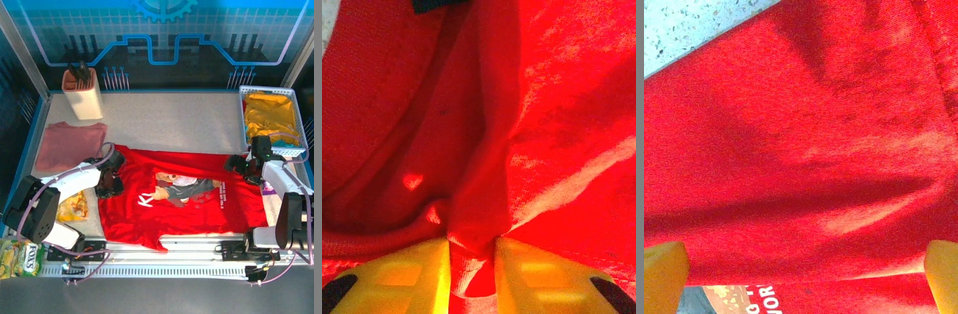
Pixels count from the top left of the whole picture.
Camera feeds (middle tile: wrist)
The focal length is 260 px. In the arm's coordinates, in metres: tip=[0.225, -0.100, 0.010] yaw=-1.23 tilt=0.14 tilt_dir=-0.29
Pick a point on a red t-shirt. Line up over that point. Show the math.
Red t-shirt: pixel (554, 118)
Going straight down, the gripper lands at: (472, 250)
Offset right in the picture ≈ 0.025 m
Offset up in the picture ≈ 0.049 m
Picture right, in the arm's axes = (cos(yaw), sin(yaw)) = (cos(-1.23), sin(-1.23)) = (0.334, -0.942)
Picture up, in the arm's axes = (-sin(yaw), cos(yaw)) = (0.942, 0.334)
Move = offset right × picture right + offset up × picture up = 0.025 × (0.334, -0.942) + 0.049 × (0.942, 0.334) = (0.055, -0.007) m
Target = tip + move = (0.225, -0.100) + (0.055, -0.007) = (0.280, -0.107) m
Distance to move = √(0.055² + (-0.007)²) = 0.055 m
Already lined up (within 0.02 m)? 0.055 ≥ 0.02, so no
